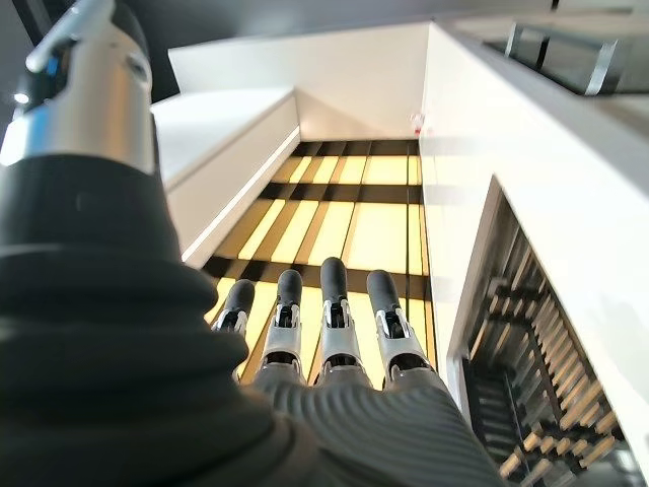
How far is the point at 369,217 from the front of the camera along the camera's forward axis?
1.27 metres

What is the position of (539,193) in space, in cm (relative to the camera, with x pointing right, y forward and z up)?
(20.3, 27.4, 2.9)

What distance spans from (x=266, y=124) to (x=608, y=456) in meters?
1.49

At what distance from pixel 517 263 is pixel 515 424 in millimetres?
236

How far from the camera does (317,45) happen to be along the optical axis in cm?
169.3

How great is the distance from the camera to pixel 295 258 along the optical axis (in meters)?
1.12

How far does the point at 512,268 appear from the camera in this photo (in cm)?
45.0

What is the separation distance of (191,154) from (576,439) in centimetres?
110.2

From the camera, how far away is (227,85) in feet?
6.62

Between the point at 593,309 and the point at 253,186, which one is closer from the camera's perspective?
the point at 593,309

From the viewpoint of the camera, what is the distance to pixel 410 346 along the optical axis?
0.10 m

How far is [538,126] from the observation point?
28.9 cm

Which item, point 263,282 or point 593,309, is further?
point 263,282

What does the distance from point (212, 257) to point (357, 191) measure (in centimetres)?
72.0

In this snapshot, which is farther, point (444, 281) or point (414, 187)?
point (414, 187)

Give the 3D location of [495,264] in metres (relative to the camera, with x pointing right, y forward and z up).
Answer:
(0.281, 0.465, -0.053)

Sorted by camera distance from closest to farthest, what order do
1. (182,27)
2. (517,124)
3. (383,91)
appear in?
(517,124) < (383,91) < (182,27)

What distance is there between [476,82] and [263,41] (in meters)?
1.57

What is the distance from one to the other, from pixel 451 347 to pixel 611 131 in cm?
46.3

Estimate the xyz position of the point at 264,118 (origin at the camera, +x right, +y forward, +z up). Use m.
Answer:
(-0.178, 1.495, 0.515)

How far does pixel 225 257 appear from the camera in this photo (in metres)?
1.17

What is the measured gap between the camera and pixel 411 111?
5.562 feet

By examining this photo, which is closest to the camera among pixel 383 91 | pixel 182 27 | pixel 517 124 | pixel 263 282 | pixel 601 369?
pixel 601 369
